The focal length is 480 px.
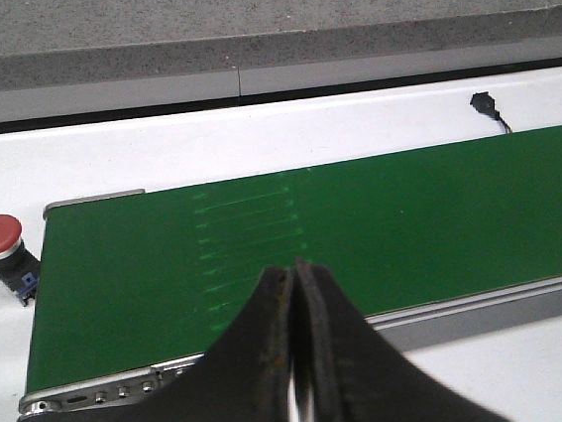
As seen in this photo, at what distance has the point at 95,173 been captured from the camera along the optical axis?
0.515 m

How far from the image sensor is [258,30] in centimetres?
52.5

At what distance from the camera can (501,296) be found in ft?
1.154

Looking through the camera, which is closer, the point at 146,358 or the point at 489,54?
the point at 146,358

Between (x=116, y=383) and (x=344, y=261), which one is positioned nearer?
(x=116, y=383)

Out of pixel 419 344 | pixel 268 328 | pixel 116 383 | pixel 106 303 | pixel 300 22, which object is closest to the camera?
pixel 268 328

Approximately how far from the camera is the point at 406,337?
369 millimetres

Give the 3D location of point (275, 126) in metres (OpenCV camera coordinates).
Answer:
(-0.007, -0.099, 0.567)

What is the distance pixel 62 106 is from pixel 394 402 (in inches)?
22.46

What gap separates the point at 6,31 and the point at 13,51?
42mm

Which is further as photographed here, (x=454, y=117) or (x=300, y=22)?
(x=454, y=117)

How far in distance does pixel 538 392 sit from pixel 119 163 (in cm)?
43.8

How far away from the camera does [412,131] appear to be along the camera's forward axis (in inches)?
22.08

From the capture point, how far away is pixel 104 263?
362 mm

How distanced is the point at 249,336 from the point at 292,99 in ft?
1.788

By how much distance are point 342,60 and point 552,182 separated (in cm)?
27.1

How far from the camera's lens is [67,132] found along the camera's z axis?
556 millimetres

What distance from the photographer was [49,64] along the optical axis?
501 mm

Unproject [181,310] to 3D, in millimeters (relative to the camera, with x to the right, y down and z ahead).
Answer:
(-68, 67, 338)

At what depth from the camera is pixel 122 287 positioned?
350 mm

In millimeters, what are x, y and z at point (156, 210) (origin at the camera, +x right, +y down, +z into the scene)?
(-101, -1, 395)

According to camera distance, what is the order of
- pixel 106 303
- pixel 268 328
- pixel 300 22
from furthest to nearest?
pixel 300 22 > pixel 106 303 > pixel 268 328

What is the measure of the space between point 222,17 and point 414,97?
0.831 ft
